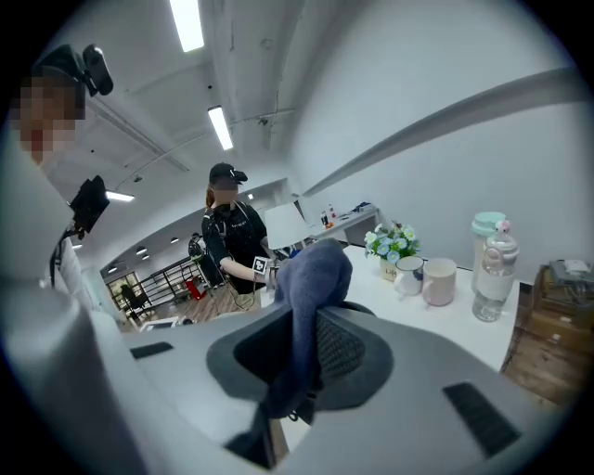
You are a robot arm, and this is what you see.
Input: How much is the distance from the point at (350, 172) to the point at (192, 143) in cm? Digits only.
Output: 335
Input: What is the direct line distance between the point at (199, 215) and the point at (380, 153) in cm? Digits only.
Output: 520
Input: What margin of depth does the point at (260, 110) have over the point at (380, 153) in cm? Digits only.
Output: 82
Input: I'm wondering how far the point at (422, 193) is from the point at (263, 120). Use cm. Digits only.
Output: 272
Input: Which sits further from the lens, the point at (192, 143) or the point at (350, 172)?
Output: point at (192, 143)
